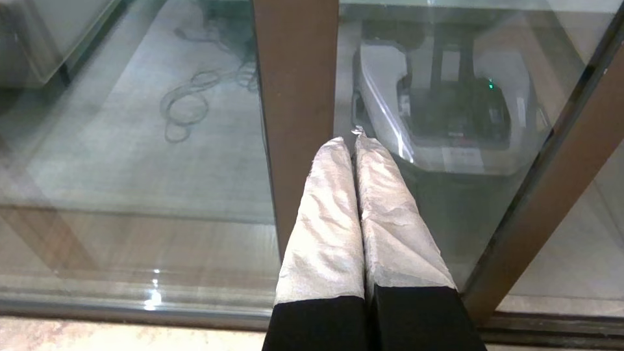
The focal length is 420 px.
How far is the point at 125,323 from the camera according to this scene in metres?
1.136

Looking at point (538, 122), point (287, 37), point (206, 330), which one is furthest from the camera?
point (206, 330)

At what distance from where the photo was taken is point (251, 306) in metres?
1.054

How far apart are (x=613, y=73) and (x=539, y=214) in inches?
10.92

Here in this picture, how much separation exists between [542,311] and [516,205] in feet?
1.649

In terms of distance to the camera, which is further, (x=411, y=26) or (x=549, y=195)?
(x=549, y=195)

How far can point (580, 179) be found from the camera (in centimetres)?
59.7

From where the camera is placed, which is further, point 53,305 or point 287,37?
point 53,305

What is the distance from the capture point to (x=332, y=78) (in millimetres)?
431

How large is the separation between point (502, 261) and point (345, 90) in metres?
0.519

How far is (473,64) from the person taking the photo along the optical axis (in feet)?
1.541

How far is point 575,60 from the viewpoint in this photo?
469 mm

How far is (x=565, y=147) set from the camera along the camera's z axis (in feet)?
1.813

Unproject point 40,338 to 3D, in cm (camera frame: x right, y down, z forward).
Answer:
(-73.5, 44.0, 113.1)

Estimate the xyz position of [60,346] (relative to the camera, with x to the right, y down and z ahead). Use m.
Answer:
(-0.672, 0.455, 1.118)

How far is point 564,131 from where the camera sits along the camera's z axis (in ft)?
1.771

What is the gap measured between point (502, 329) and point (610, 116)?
2.263 feet

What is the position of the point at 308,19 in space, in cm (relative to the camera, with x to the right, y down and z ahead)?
(-0.3, -14.0, 38.0)

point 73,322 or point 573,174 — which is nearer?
point 573,174

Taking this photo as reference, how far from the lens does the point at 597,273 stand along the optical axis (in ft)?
2.991

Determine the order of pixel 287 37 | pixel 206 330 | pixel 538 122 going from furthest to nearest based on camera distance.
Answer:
pixel 206 330 > pixel 538 122 > pixel 287 37

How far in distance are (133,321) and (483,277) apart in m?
0.893

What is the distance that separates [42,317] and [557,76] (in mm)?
1341
